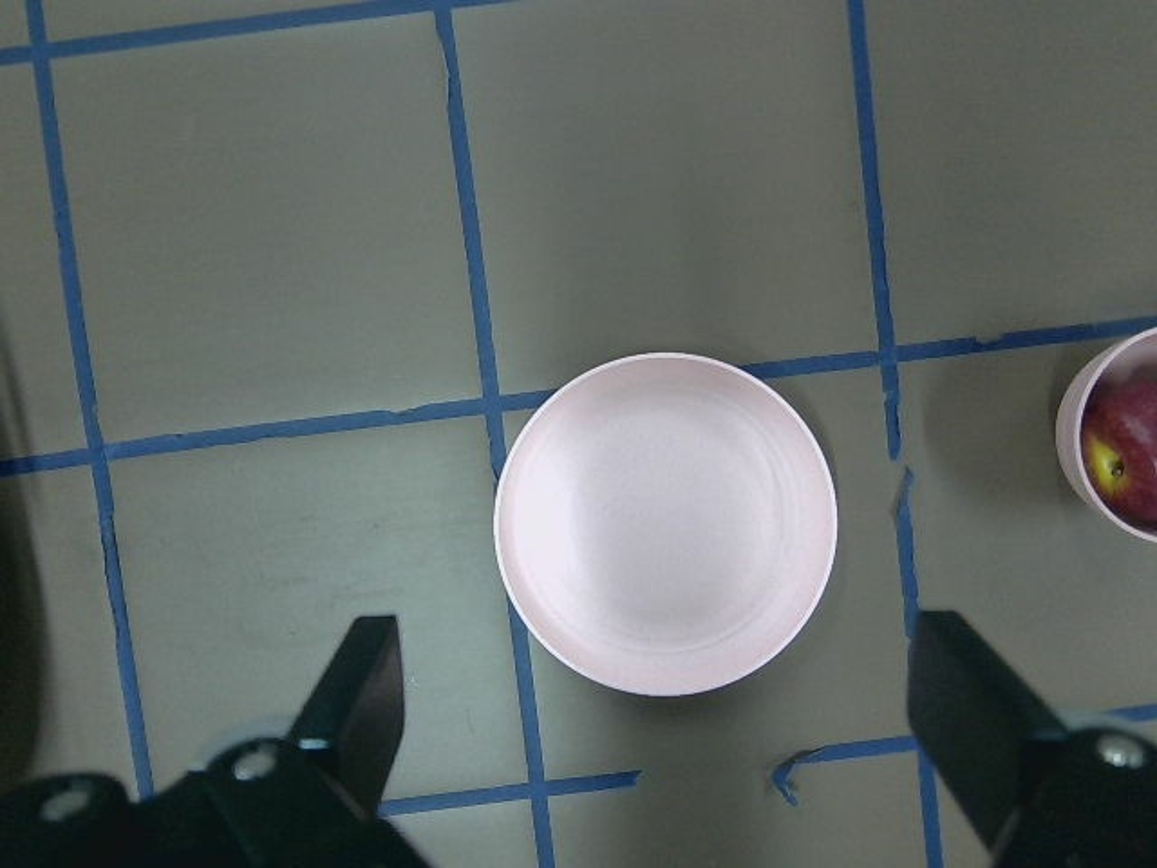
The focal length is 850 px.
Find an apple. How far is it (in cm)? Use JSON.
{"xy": [1118, 425], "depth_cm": 45.7}
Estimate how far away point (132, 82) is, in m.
0.50
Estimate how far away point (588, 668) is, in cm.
49.0
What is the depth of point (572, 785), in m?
0.52
